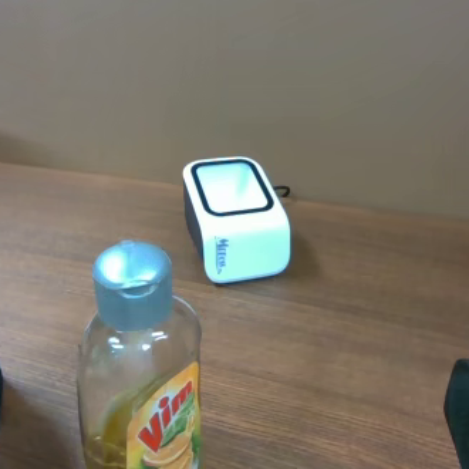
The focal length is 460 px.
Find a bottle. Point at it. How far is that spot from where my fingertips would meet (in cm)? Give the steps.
Where the fingertips would meet: pixel (223, 381), depth ≈ 9.5 cm
Bottle: pixel (138, 367), depth ≈ 18.5 cm
Forward = object depth − fingertip depth = 18.5 − 9.5 = 9.0 cm
Right of the fingertips ≈ -3.4 cm
Down from the fingertips ≈ 2.7 cm
Total distance = √(forward² + right² + down²) = √(9.0² + (-3.4)² + 2.7²) = 10.0 cm
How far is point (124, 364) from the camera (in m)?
0.185
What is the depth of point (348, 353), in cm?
36.9
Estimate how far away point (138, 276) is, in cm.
17.4
